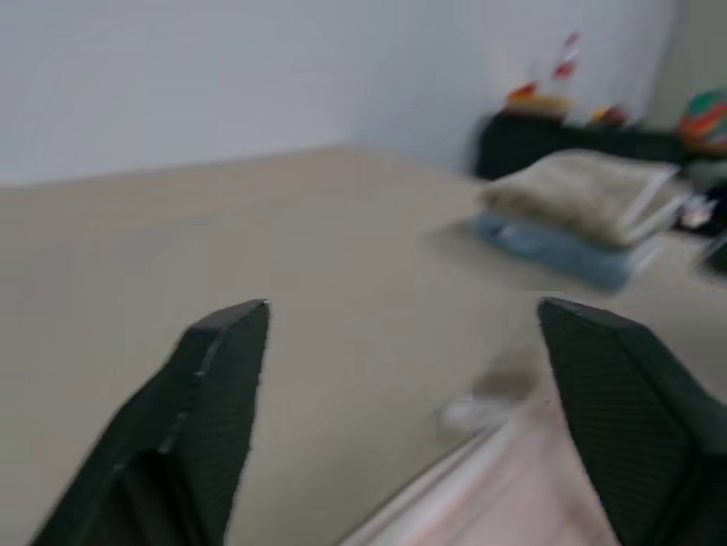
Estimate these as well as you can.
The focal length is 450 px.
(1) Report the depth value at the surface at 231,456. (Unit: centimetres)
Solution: 7.6 centimeters.
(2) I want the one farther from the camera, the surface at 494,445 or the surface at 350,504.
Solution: The surface at 494,445.
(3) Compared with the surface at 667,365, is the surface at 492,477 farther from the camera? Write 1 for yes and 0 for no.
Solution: 1
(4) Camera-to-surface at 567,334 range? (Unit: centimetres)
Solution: 9.1 centimeters.
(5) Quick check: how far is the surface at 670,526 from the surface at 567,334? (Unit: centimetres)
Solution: 3.7 centimeters.
